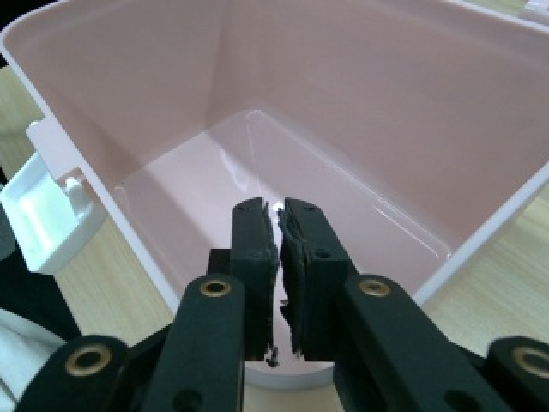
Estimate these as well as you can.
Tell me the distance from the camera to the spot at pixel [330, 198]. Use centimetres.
25.7
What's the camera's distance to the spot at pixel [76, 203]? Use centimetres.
11.4
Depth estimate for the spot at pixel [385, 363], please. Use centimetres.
5.6
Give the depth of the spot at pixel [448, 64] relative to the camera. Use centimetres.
17.1
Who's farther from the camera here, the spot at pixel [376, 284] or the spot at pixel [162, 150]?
spot at pixel [162, 150]
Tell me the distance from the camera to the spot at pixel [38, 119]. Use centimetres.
32.2
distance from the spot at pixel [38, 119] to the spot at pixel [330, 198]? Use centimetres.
27.2
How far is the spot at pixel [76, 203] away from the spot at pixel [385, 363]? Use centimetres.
10.1
